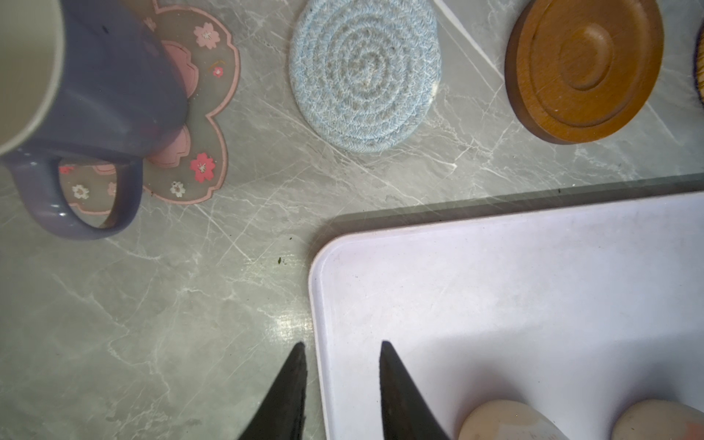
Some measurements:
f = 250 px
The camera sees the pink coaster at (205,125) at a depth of 0.170m.
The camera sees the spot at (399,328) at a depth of 0.201m.
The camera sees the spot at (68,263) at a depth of 0.179m.
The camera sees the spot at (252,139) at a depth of 0.175m.
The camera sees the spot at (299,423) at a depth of 0.085m.
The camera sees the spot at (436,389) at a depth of 0.212m.
